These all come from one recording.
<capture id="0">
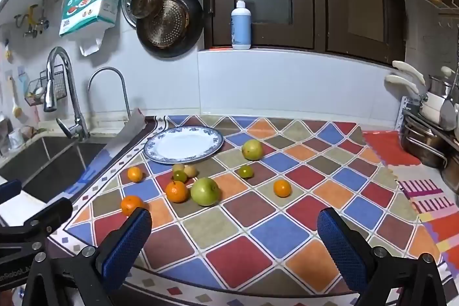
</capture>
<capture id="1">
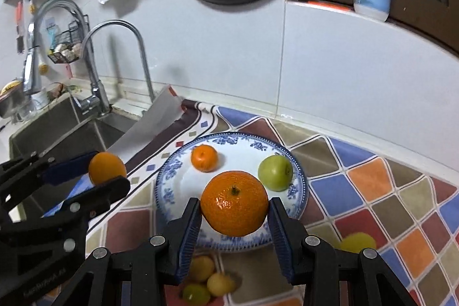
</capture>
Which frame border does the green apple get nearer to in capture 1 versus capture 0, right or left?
right
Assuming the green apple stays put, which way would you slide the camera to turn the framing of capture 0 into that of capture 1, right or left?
left
